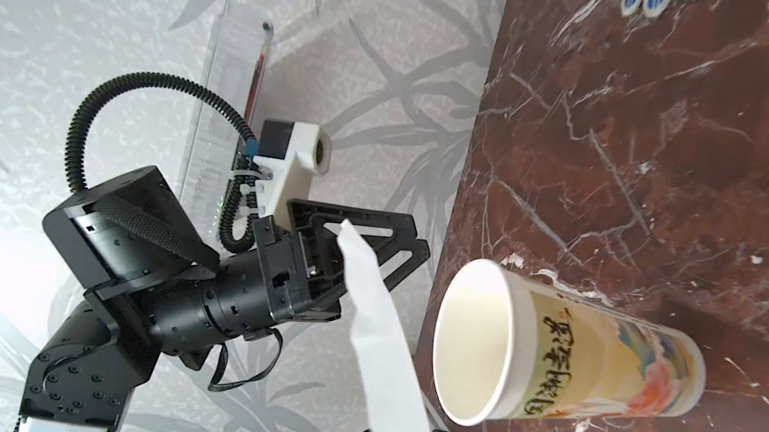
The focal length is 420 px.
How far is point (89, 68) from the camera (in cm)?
55.4
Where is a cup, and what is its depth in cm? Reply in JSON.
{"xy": [535, 353], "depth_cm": 21.4}
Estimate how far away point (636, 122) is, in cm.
38.1
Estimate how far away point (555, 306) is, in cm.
23.2
